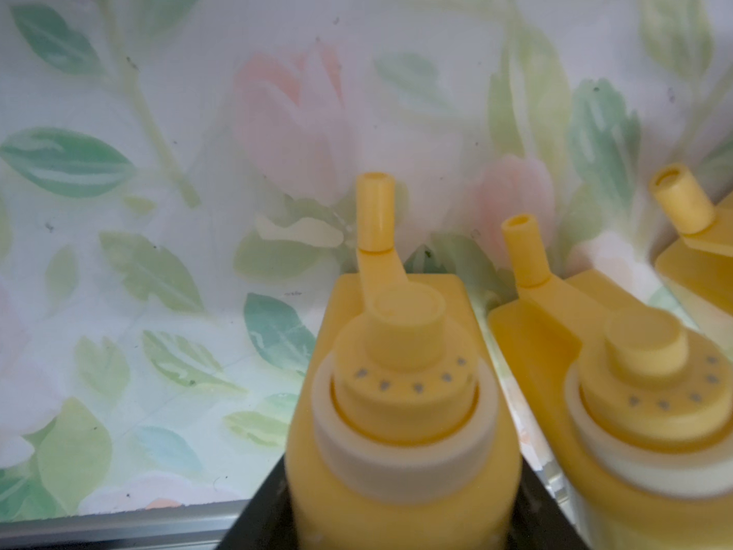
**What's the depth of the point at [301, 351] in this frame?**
14.7 centimetres

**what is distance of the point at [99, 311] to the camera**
14.3 centimetres

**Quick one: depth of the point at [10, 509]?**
18.6 centimetres

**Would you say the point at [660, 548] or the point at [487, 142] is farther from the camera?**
the point at [487, 142]

